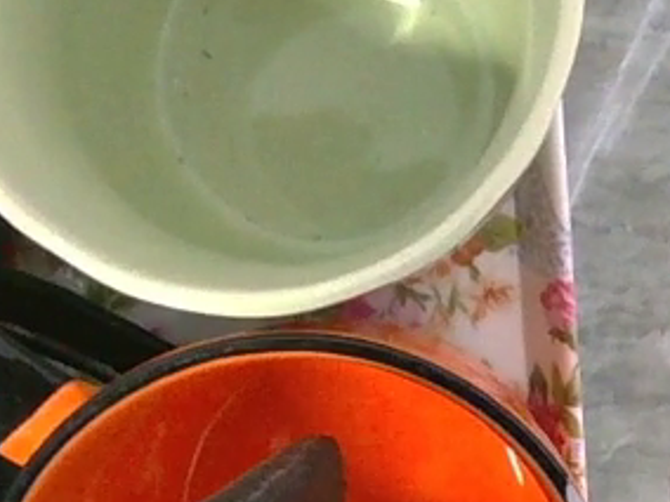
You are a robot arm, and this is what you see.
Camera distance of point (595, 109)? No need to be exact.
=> 9 inches.
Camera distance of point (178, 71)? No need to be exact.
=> 9 inches.
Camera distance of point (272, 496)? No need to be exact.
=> 5 inches.
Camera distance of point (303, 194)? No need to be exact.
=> 9 inches.
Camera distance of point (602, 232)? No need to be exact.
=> 9 inches.
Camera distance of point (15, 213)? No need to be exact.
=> 5 inches.
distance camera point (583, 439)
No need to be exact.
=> 9 inches.
